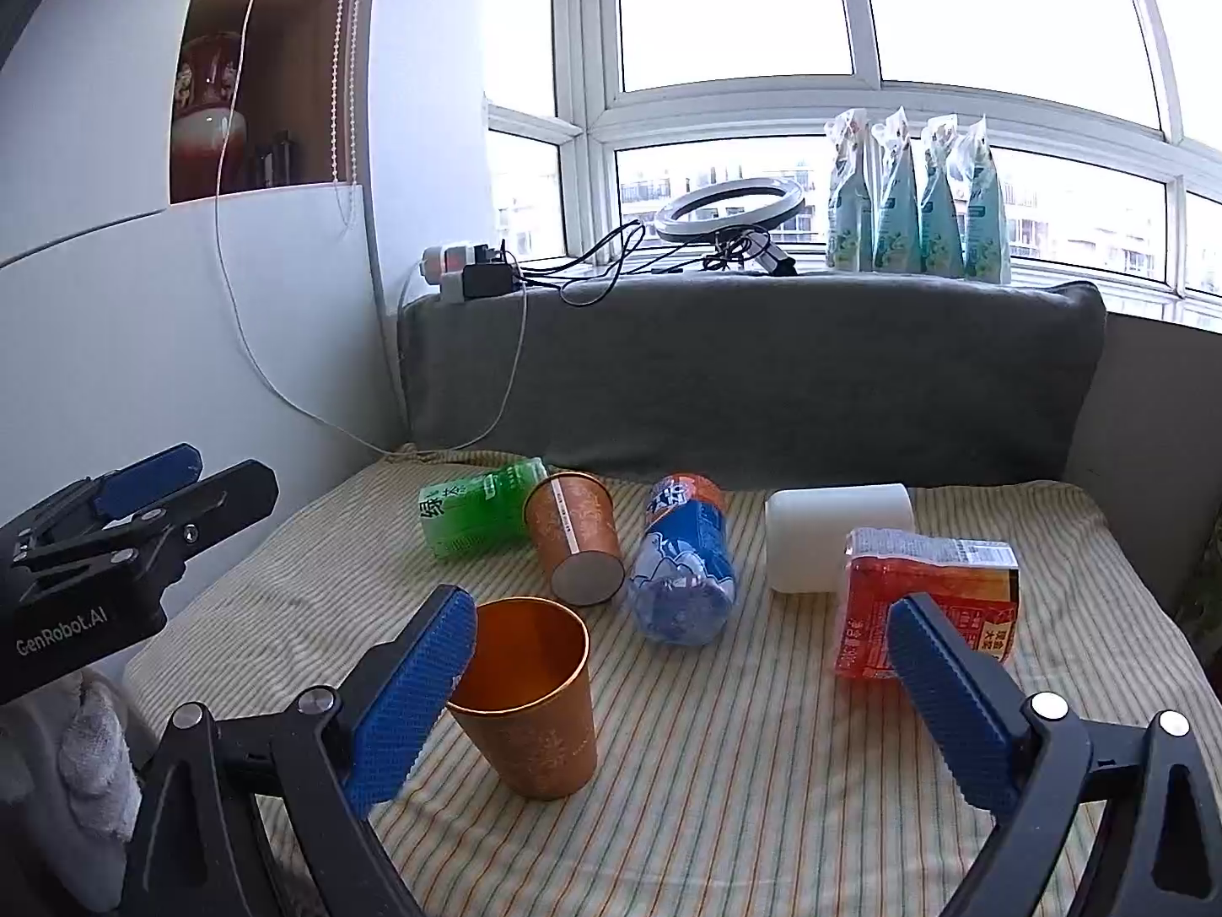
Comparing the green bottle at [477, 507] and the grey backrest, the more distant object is the grey backrest.
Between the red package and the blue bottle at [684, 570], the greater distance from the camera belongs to the blue bottle.
